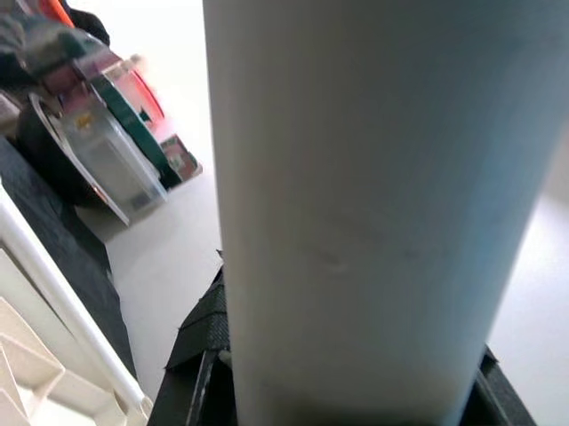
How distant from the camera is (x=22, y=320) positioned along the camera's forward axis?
1.376 ft

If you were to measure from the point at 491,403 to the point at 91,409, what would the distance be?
0.52 metres

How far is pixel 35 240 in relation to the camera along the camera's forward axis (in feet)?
1.61

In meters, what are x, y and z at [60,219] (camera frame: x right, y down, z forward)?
(-0.531, 0.022, 0.840)

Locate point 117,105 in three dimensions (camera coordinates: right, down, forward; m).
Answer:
(-0.470, -0.292, 0.994)

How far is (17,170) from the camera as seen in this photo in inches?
30.47

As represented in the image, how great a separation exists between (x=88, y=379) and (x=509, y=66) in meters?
0.58

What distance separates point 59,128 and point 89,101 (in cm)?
12.5

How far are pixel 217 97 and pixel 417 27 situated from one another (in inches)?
1.01

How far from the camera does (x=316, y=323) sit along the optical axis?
2.02 inches

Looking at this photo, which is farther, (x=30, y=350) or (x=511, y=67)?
(x=30, y=350)

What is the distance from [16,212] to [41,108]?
618 mm

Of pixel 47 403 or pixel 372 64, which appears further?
pixel 47 403

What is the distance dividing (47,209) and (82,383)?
517 mm

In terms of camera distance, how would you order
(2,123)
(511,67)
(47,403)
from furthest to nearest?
(2,123)
(47,403)
(511,67)

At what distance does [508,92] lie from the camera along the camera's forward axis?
0.129 feet

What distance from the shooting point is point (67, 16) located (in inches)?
41.98

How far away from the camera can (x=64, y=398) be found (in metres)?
0.41

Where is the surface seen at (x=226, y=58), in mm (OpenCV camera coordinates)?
(-8, -19, 45)

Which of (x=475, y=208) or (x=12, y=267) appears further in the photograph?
(x=12, y=267)

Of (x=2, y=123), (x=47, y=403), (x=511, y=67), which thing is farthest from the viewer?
(x=2, y=123)

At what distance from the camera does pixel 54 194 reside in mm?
918

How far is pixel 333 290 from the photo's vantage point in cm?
4.9
